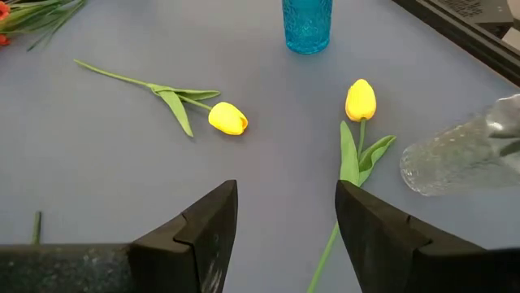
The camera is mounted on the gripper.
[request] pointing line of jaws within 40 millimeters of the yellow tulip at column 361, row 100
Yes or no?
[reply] no
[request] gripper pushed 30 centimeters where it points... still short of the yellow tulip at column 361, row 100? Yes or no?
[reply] no
